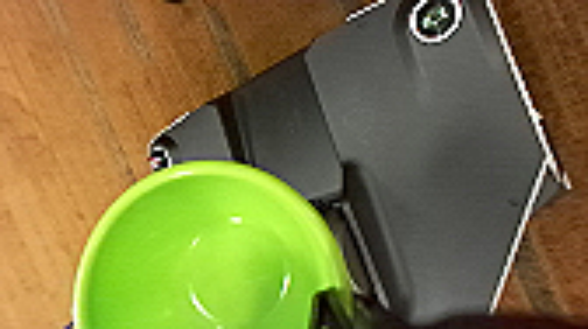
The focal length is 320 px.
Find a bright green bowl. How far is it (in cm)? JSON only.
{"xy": [211, 250], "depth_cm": 16.1}
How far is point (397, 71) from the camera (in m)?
0.40
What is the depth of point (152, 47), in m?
0.96
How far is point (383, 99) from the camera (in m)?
0.42
